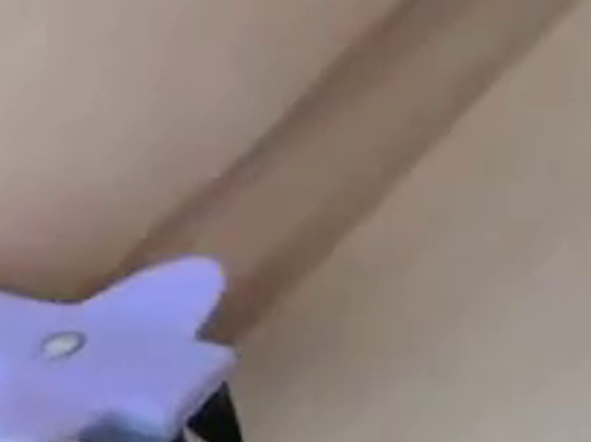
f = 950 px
Operator: In three-dimensional space, how far apart are the spot at column 580, row 196 and the lilac staple remover at column 45, row 364?
Robot: 5.8 centimeters
Operator: Give me the depth of the lilac staple remover at column 45, row 364.
Robot: 10.2 centimeters
Operator: Tell me the distance from the viewpoint to the spot at column 336, row 382.
Robot: 11.3 centimeters
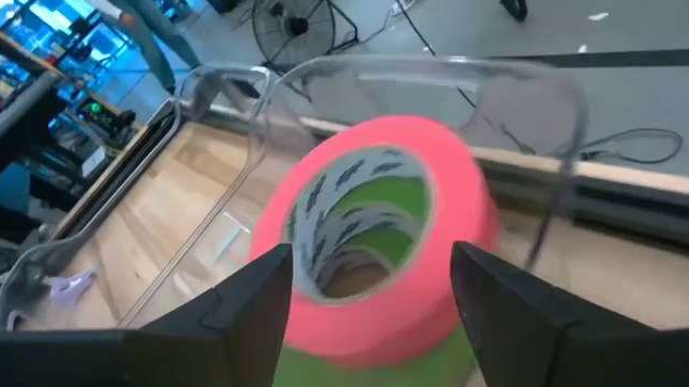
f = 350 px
Operator: In three-dimensional space, how far apart are the spot at column 20, row 184 and the pink roll at column 377, row 242?
Robot: 132.0 centimeters
Operator: Give me the depth of the pink roll at column 377, row 242.
Robot: 20.7 centimeters
Operator: Tell me the distance from the viewpoint to the spot at column 20, row 184.
Robot: 105.7 centimeters
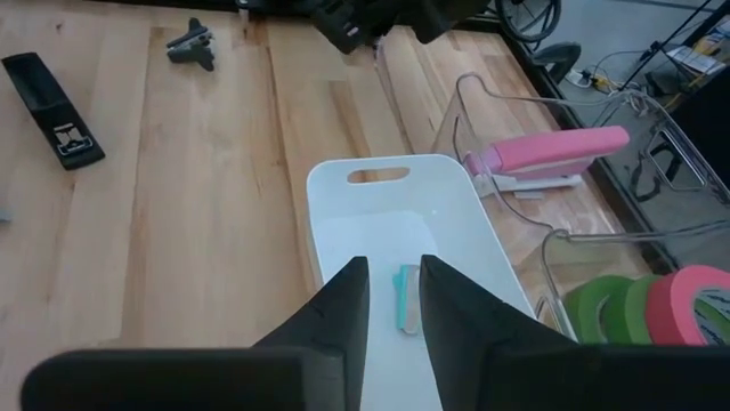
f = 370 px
Operator: In three-dimensional space, how far apart are the spot at column 168, row 371 and the teal stapler remover at column 406, row 300?
Robot: 29.0 centimeters
Operator: Give me the depth of the spot at column 445, row 356.
Robot: 8.4 centimeters
Operator: Tell me the distance from the viewpoint to the white tray at column 331, row 184.
Robot: 30.4 centimeters
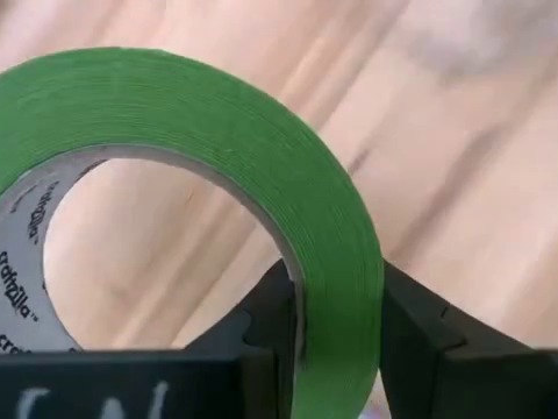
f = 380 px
Operator: In three-dimensional space, how far apart are the green tape roll at column 157, row 210 and the spot at column 402, row 43?
Robot: 14.0 centimeters
Operator: Give me the depth of the green tape roll at column 157, row 210.
Robot: 18.6 centimeters
Operator: Tell me the distance from the viewpoint to the spot at column 216, row 172.
Robot: 8.3 centimeters
